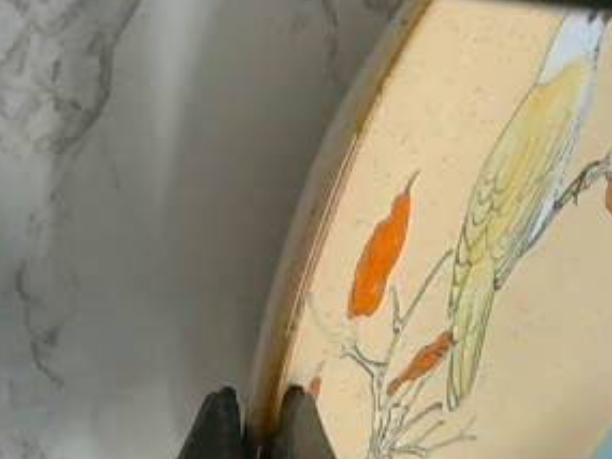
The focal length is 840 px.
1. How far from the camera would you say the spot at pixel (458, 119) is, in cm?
15.9 cm.
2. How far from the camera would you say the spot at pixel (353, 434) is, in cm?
17.9 cm.
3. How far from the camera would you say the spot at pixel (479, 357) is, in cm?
20.8 cm.
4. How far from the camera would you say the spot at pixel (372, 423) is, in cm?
18.4 cm.
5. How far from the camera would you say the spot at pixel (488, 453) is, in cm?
23.6 cm.
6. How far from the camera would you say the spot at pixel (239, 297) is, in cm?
16.4 cm.
